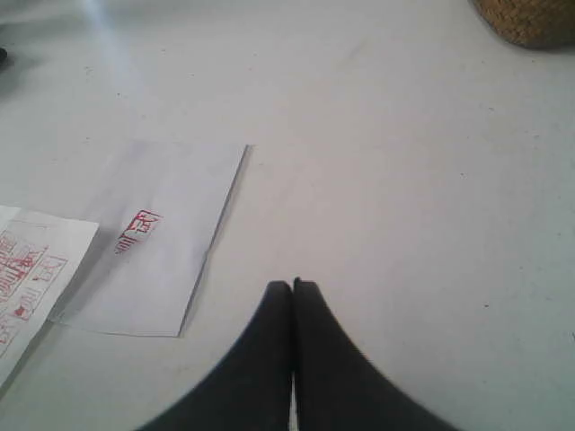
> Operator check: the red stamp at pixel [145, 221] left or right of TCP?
Left.
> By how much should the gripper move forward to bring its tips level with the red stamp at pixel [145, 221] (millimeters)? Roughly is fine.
Approx. 164 mm.
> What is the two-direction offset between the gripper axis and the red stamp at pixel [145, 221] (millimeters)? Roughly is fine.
Left 93 mm, then down 45 mm.
